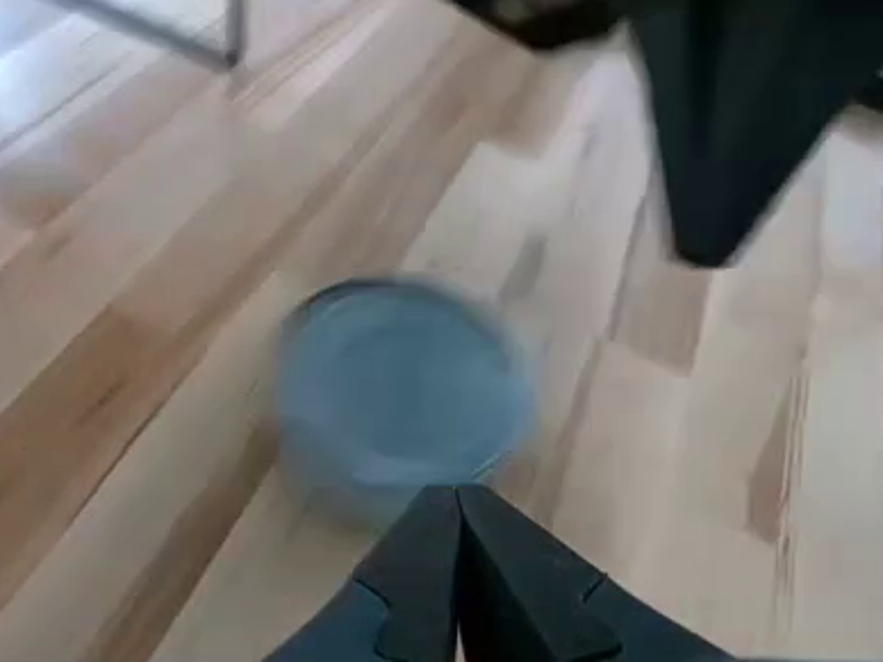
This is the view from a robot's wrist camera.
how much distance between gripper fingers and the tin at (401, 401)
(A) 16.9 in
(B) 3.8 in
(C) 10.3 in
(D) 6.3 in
D
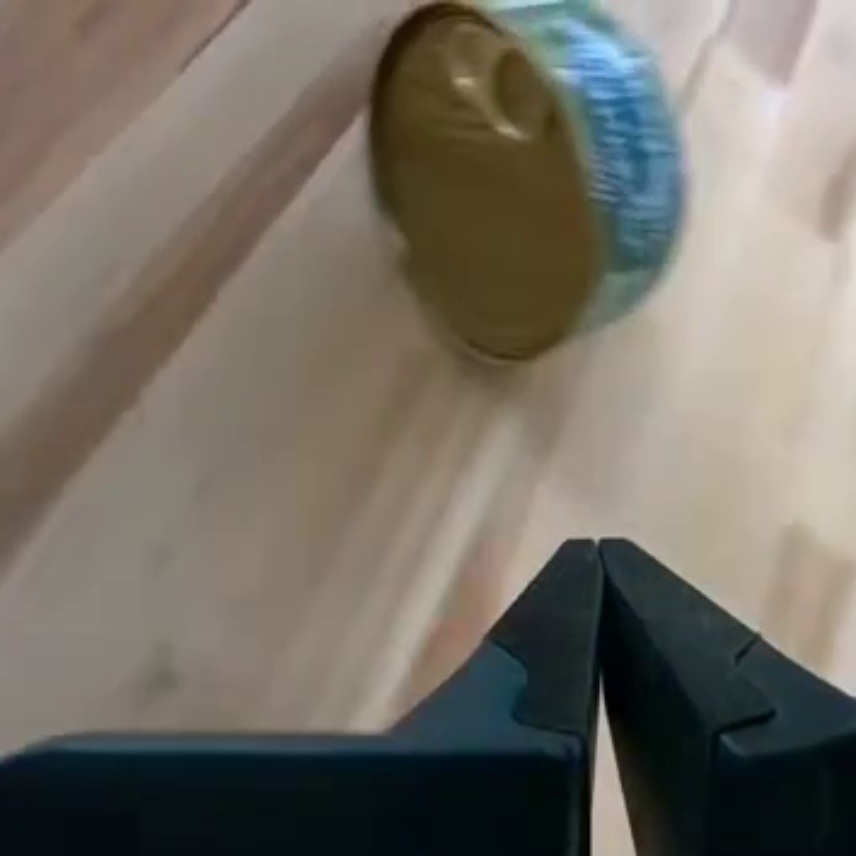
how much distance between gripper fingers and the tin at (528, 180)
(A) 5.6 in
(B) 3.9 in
B
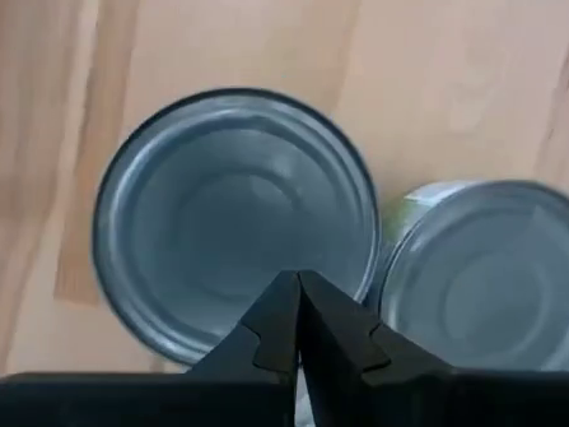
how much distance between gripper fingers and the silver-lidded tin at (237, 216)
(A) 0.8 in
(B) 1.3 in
B
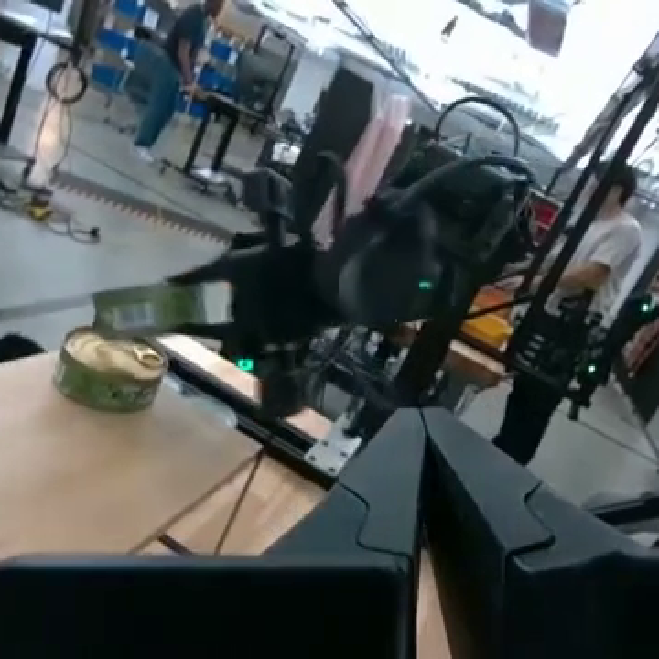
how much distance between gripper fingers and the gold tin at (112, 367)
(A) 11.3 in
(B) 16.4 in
B
